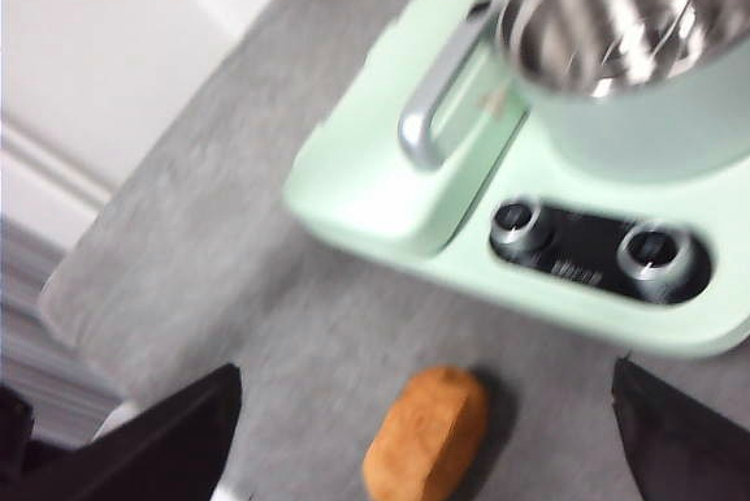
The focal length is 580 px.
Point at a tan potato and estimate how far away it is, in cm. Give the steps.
Pixel: (423, 449)
Edges: (384, 421), (468, 465)
Size in the image = √((468 - 384)² + (465 - 421)²) = 95 px
Real size ≈ 5.6 cm
Distance from the camera = focal length · real size / size in the image = 580 · 5.6 / 95 = 34.2 cm
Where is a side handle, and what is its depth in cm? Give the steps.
Pixel: (417, 138)
Edges: (412, 163), (472, 7)
Size in the image = √((472 - 412)² + (163 - 7)²) = 167 px
Real size ≈ 11.8 cm
Distance from the camera = focal length · real size / size in the image = 580 · 11.8 / 167 = 41.0 cm
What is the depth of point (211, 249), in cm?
65.0
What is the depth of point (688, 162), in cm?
31.8
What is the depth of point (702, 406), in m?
0.098
